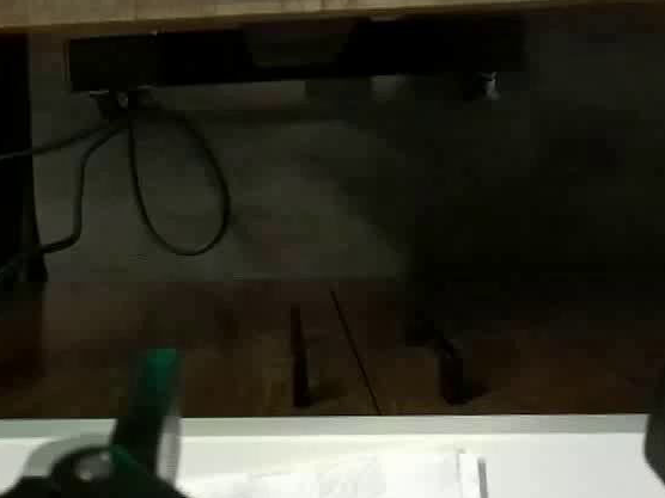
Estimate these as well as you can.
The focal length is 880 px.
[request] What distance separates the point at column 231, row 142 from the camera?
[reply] It's roughly 143.8 centimeters from the lens.
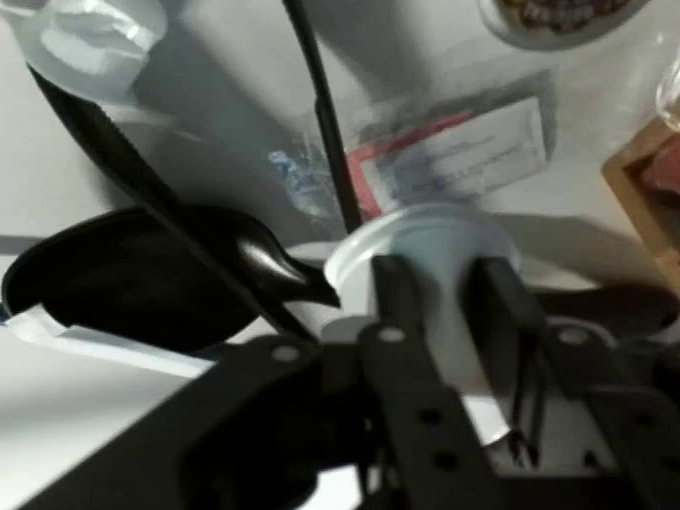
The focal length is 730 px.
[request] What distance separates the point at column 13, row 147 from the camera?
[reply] It's roughly 24.2 centimeters from the lens.
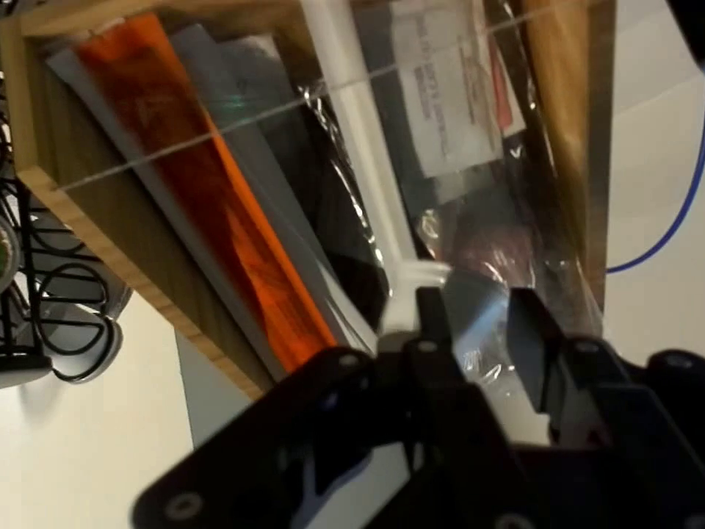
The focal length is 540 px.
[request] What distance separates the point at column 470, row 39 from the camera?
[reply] It's roughly 17.2 centimeters from the lens.
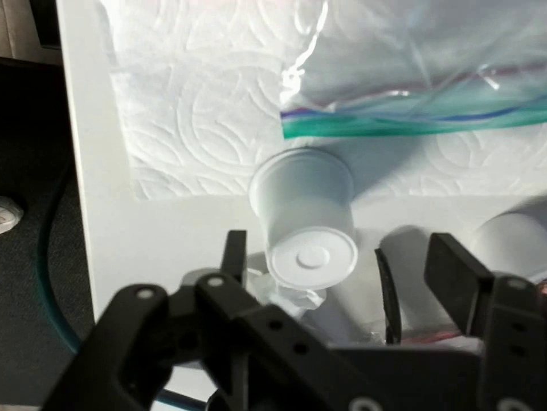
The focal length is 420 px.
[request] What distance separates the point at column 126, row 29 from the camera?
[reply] It's roughly 16.3 centimeters from the lens.
